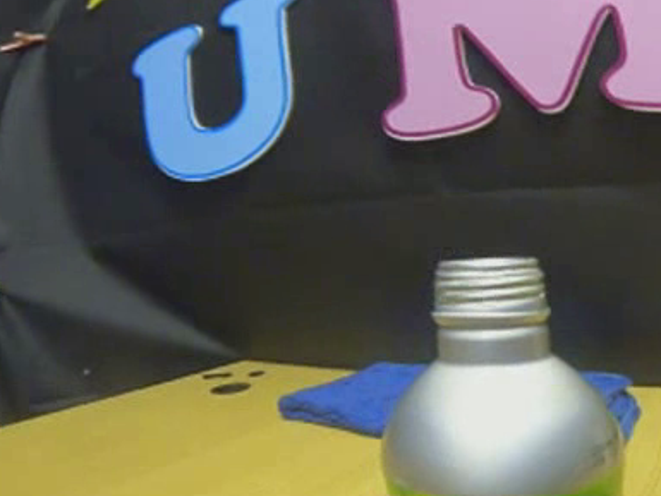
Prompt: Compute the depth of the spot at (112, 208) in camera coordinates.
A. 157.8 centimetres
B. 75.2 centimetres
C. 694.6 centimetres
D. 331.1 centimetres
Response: B

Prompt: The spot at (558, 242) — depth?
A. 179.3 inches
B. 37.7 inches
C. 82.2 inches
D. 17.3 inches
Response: D

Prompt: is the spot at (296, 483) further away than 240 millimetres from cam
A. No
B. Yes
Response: B

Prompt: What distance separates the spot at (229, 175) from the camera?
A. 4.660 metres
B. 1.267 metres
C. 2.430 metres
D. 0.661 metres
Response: D

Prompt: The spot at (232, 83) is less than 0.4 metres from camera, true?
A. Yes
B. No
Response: B

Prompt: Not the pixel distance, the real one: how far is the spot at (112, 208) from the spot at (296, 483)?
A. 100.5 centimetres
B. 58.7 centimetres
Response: B

